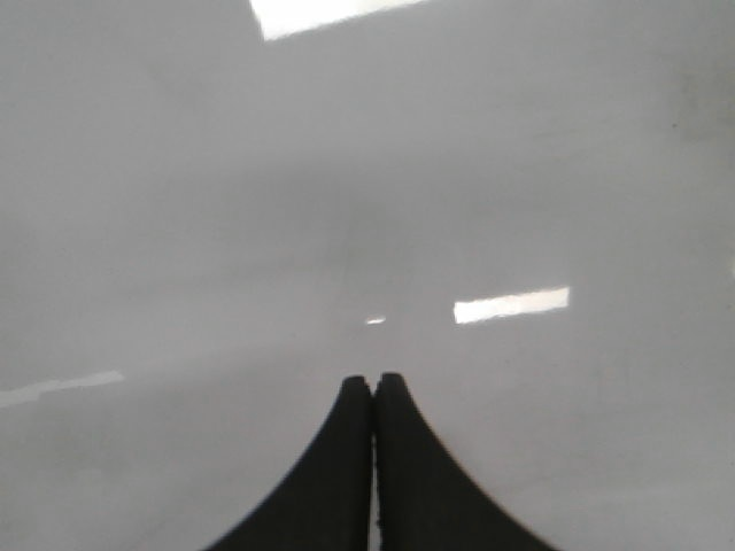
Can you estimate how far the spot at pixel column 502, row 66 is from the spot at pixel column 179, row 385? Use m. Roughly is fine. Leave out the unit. 0.15
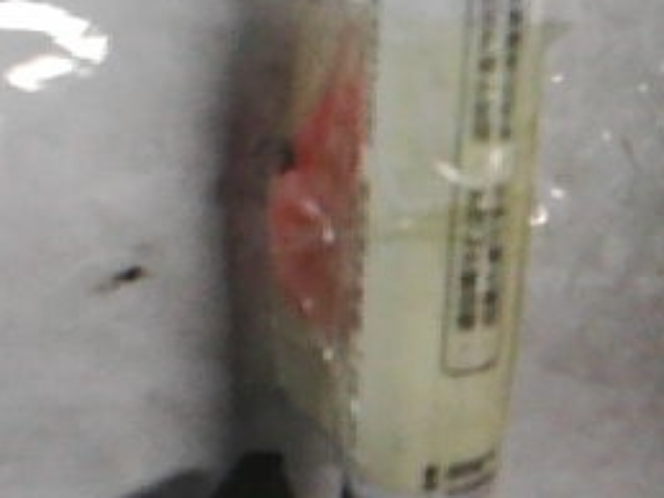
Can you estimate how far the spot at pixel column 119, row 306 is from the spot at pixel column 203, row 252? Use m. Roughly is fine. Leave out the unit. 0.01
